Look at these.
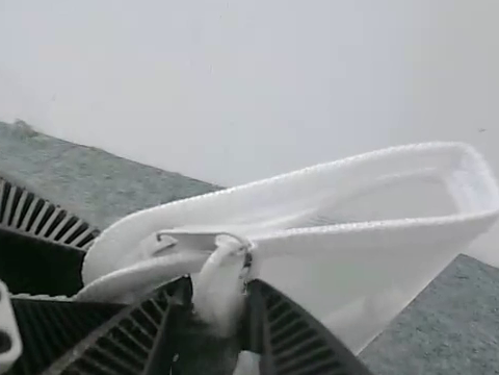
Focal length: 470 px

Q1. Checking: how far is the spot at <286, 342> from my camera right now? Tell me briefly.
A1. 102 mm from the camera.

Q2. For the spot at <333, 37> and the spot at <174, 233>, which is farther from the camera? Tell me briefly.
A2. Farther: the spot at <333, 37>

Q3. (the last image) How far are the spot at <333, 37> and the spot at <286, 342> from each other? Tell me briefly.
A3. Close to 364 mm.

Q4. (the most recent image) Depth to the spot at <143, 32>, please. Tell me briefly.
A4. It's 481 mm away.

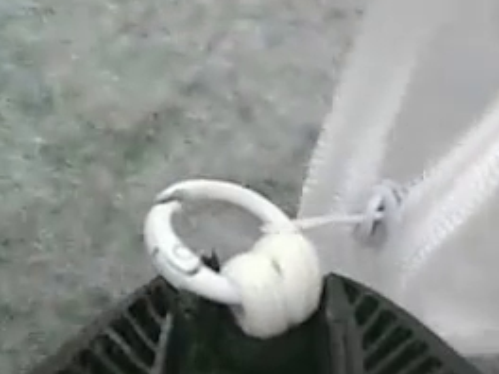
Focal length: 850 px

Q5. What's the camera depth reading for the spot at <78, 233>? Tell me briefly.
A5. The depth is 264 mm.

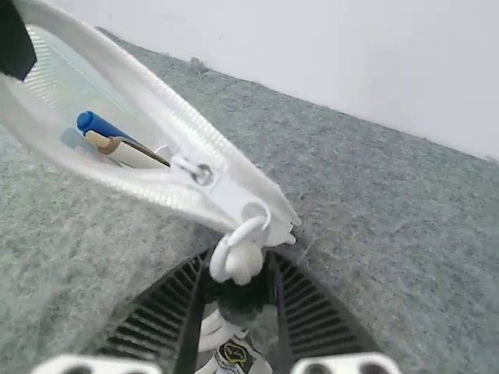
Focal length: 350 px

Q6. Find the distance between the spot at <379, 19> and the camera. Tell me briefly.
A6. Roughly 362 mm from the viewpoint.

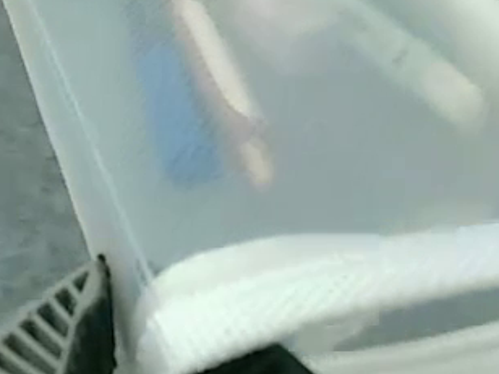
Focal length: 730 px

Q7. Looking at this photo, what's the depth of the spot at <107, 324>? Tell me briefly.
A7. Close to 107 mm.

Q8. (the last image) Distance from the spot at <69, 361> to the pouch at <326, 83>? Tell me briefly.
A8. I get 134 mm.

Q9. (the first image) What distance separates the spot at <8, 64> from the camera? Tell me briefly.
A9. About 537 mm.

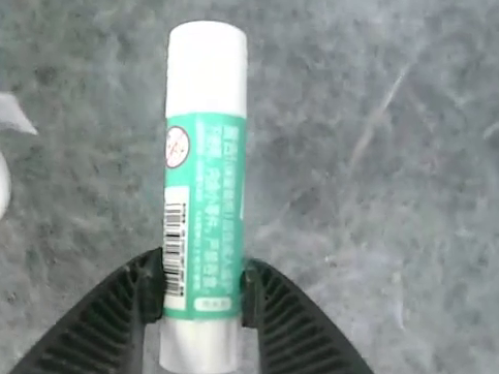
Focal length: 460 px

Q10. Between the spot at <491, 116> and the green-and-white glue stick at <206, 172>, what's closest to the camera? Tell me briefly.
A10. The green-and-white glue stick at <206, 172> is in front.

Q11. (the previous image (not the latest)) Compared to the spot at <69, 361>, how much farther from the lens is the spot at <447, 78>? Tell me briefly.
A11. Just about 122 mm.

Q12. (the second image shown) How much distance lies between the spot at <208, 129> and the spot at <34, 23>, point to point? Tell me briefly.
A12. It comes to 70 mm.

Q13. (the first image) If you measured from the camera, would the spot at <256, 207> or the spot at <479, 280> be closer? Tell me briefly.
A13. The spot at <256, 207>, by the look of it.

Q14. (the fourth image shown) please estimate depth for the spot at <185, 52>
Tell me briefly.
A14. Roughly 193 mm.

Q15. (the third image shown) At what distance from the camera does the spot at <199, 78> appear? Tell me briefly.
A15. 448 mm, roughly.

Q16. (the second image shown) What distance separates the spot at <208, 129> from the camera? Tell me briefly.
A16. 295 mm from the camera.

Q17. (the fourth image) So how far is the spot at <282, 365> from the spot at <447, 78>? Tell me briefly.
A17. About 142 mm, straight-line.

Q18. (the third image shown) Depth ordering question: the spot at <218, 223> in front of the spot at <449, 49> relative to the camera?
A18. yes

